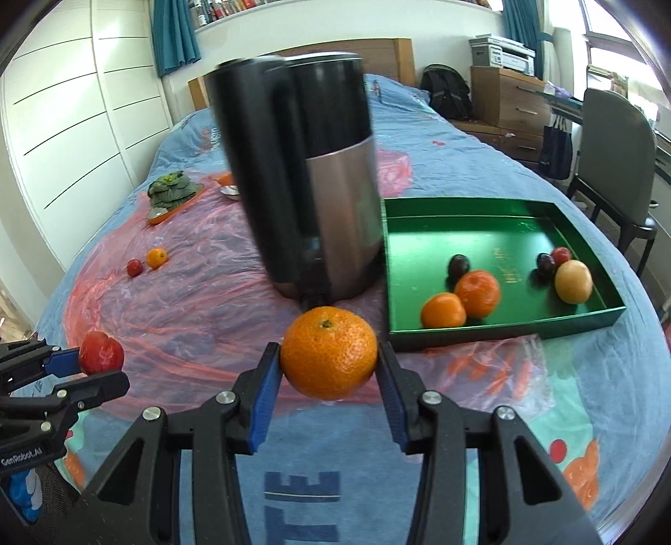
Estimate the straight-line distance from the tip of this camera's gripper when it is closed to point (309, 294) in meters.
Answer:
0.132

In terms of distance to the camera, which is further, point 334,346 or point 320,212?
point 320,212

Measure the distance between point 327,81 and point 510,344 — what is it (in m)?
0.249

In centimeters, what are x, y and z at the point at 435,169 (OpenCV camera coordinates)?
(22.6, -23.3, 47.1)

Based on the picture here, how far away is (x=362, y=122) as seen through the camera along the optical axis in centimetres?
17.7

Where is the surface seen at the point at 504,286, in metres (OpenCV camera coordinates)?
(0.196, 0.006, 0.238)

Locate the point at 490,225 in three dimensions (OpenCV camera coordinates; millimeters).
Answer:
(236, -82, 315)

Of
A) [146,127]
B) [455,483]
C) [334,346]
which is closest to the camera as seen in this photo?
[455,483]

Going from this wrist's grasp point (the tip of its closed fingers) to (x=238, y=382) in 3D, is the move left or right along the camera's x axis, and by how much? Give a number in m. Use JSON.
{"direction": "left", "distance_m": 0.035}

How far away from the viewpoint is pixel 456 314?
0.196 metres

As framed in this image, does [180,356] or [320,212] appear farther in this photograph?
[180,356]

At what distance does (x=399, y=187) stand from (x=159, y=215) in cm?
52.3

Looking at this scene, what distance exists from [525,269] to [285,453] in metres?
0.322

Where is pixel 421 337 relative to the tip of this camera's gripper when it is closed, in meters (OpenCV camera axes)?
(0.075, 0.009, 0.068)

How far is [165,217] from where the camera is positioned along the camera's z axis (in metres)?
0.498

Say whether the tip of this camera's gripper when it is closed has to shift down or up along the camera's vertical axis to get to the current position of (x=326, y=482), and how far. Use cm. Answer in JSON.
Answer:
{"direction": "down", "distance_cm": 10.9}

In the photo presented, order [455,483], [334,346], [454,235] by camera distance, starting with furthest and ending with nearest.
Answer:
[454,235]
[334,346]
[455,483]

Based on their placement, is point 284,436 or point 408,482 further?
point 284,436

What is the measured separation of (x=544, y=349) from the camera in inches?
6.81

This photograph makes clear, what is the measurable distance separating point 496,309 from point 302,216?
208mm

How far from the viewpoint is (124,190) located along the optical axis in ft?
3.595

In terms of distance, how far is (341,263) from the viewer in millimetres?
244

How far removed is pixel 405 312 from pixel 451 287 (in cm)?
6.3

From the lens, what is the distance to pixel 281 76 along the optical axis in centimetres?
11.3

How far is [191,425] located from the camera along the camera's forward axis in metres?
0.066

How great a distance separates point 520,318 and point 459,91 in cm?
172.8

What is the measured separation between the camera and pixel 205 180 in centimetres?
59.4
